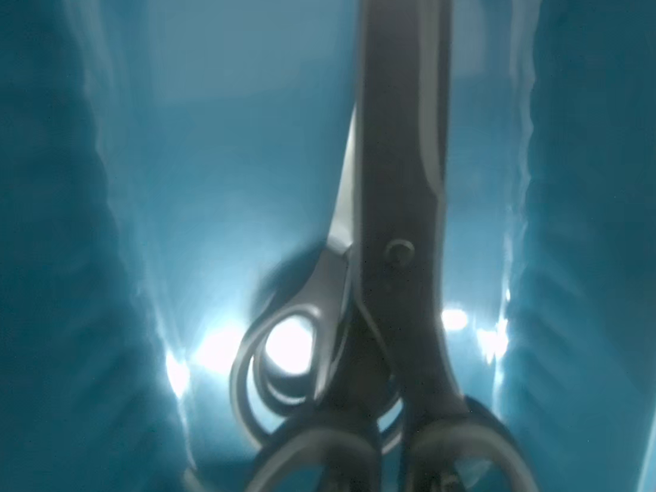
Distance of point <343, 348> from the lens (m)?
0.083
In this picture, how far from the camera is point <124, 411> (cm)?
14.6
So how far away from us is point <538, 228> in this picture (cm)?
13.6
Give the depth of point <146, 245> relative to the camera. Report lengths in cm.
15.0
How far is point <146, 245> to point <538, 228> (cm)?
13.8
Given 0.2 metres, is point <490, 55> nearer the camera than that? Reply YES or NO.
YES.
